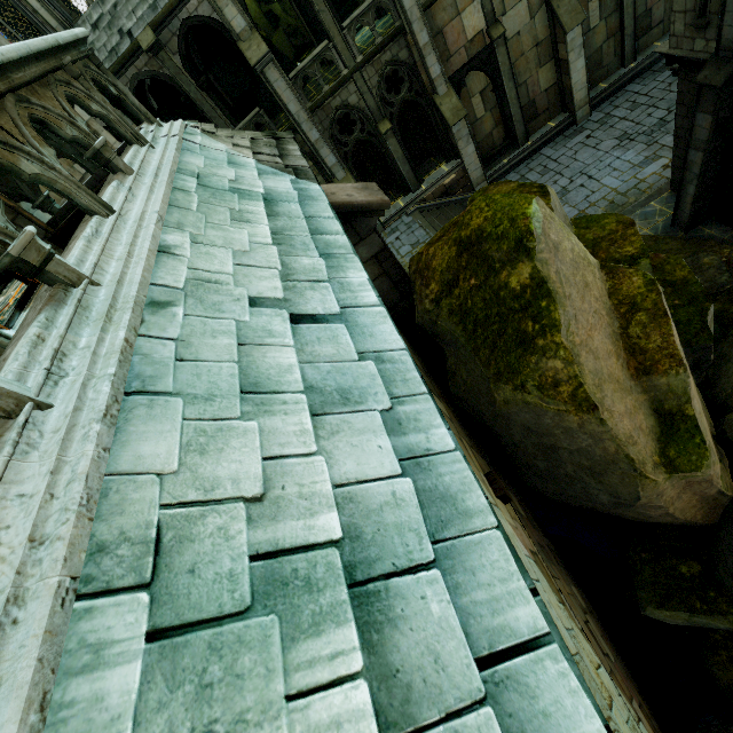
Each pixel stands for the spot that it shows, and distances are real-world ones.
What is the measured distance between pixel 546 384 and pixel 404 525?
3.39m

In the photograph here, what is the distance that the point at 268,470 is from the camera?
5.58 feet

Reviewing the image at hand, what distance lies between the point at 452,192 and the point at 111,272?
69.2ft

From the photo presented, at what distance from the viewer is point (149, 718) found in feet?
3.34

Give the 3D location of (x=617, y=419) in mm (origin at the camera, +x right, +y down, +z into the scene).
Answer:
(2972, 629, 4332)

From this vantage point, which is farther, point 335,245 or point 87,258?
point 335,245

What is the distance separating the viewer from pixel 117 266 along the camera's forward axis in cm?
245

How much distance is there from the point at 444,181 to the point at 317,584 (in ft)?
71.3

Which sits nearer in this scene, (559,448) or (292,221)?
(292,221)

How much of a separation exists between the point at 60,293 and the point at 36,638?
175cm

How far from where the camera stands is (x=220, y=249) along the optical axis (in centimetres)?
302

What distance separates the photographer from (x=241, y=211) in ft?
12.2

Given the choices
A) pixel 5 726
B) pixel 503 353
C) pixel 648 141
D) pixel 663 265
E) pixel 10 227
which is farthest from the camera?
pixel 648 141

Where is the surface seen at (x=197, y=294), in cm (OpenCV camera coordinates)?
(-114, -48, 248)

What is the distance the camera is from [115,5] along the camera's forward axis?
14.2 m

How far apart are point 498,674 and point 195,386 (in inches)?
70.9

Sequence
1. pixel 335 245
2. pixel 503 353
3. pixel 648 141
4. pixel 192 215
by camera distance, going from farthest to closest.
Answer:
pixel 648 141 → pixel 503 353 → pixel 335 245 → pixel 192 215

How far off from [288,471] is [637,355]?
4836 mm

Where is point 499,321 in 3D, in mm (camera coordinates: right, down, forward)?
(1661, -563, 4562)

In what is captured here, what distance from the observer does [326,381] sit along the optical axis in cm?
223

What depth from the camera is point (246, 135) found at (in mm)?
5859

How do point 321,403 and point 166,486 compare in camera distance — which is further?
point 321,403

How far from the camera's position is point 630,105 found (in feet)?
59.7
